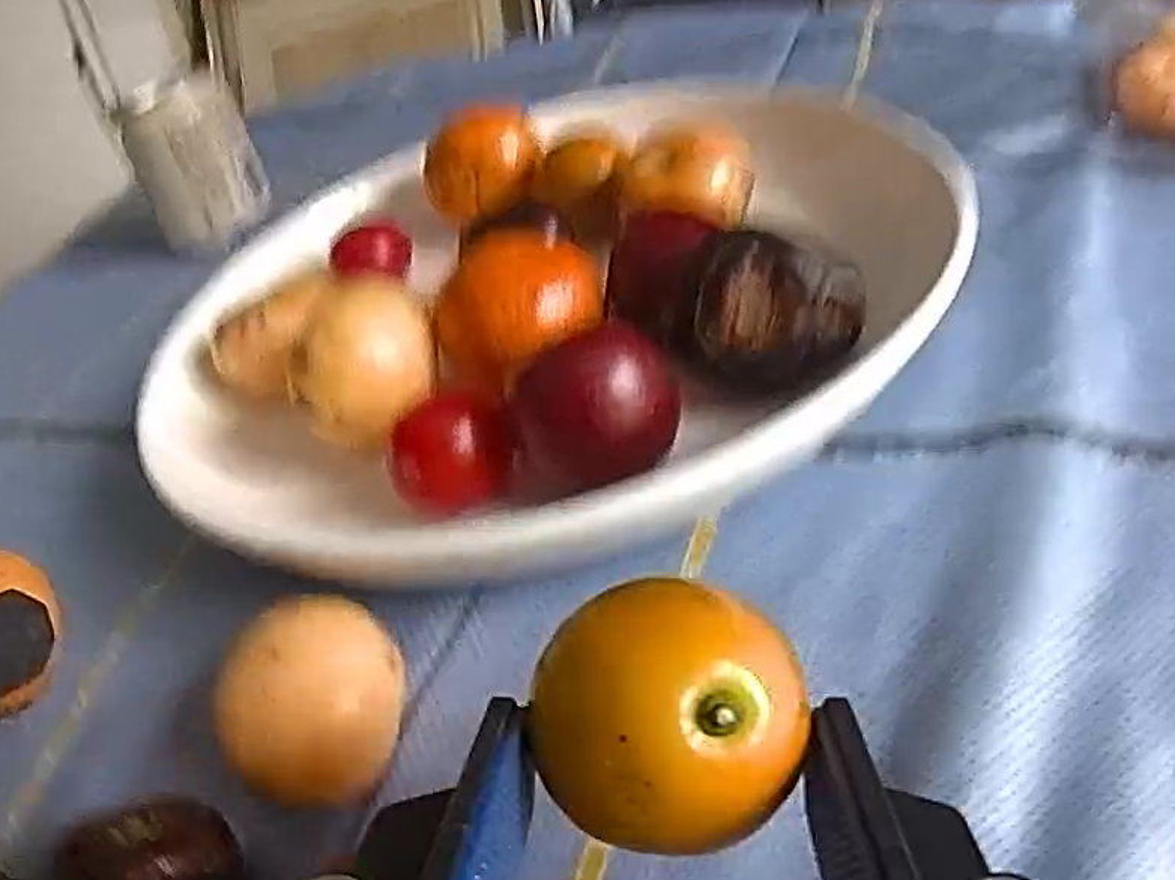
Would rotating the camera to the right push the dark brown fruit at 149,874 further from the centre of view? Answer: yes
If the dark brown fruit at 149,874 were pushed directly toward the centre of the photo, which way would it move in the image, right or left? Answer: right
Reading the image line by line, starting at the top like a page of text, which of the orange fruit at 666,699 or the dark brown fruit at 149,874 comes later? Answer: the dark brown fruit
If the photo were read like a map with north at the top, which of the orange fruit at 666,699 or the dark brown fruit at 149,874 would be further north? Answer: the orange fruit
